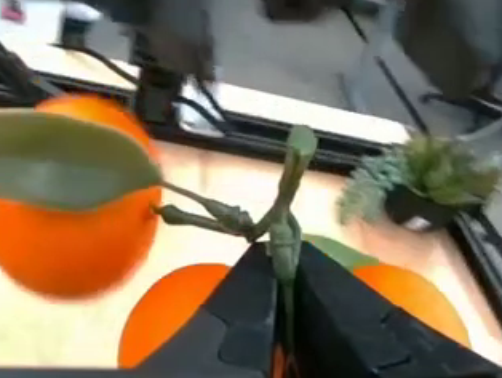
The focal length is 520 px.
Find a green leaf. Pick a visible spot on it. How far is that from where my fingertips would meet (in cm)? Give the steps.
Where the fingertips would meet: pixel (278, 260), depth ≈ 10.9 cm
Green leaf: pixel (39, 159), depth ≈ 10.1 cm
Forward = object depth - fingertip depth = 10.1 - 10.9 = -0.8 cm
Right of the fingertips ≈ -4.8 cm
Down from the fingertips ≈ -2.1 cm
Distance = √(forward² + right² + down²) = √((-0.8)² + (-4.8)² + (-2.1)²) = 5.3 cm
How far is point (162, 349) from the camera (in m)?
0.062
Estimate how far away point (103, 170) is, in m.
0.104
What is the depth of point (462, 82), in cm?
9.7
